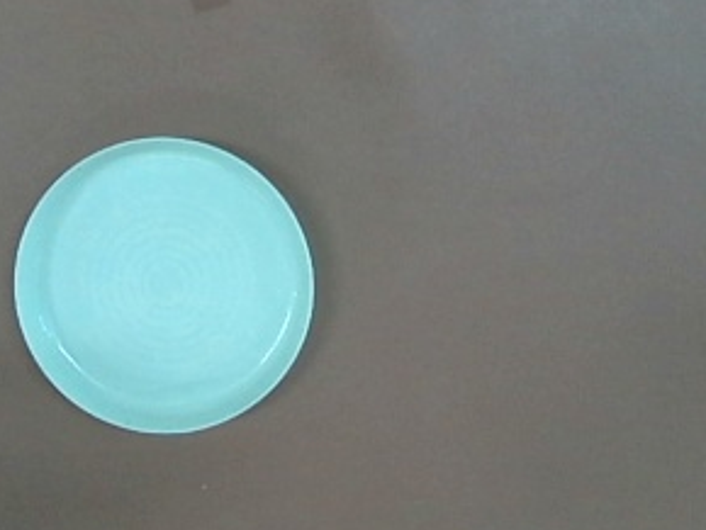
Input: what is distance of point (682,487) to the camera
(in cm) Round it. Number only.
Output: 63
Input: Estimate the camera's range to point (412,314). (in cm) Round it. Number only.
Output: 61
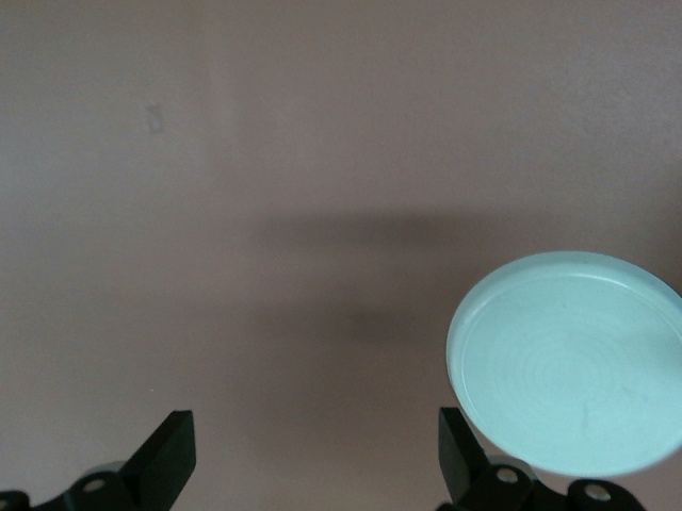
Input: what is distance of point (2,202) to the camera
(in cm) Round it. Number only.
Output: 53
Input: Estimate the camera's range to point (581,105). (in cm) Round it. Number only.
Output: 28
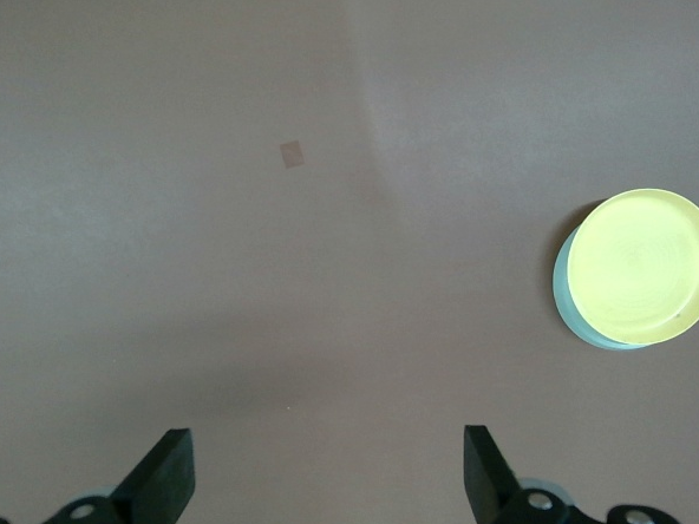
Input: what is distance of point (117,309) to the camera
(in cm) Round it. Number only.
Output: 58
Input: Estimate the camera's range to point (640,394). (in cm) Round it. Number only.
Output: 58
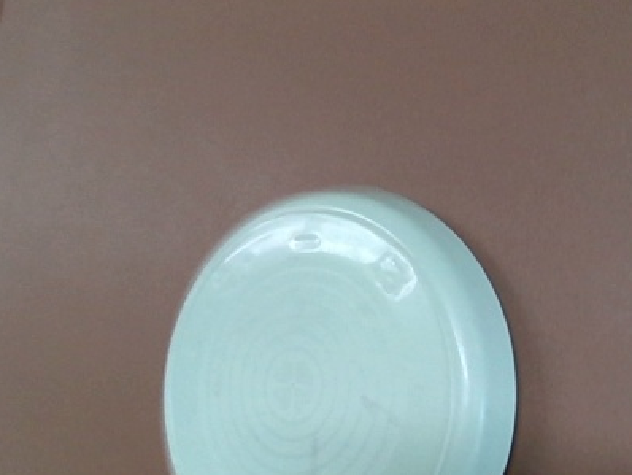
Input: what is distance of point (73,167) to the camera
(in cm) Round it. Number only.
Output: 43
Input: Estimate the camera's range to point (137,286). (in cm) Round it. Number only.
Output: 37
